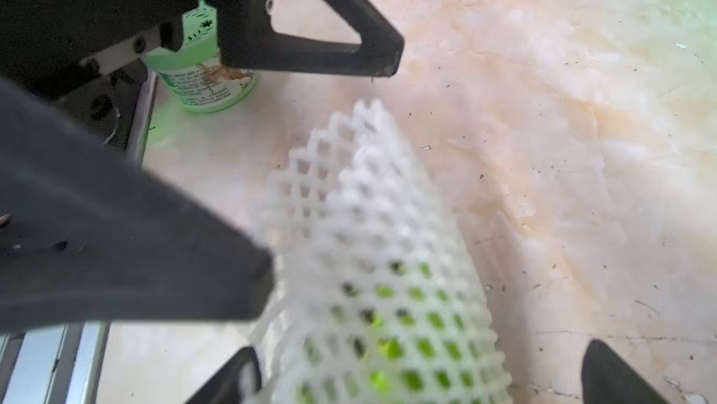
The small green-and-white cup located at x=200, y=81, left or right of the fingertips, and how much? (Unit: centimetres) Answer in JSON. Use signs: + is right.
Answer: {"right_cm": -15.1}
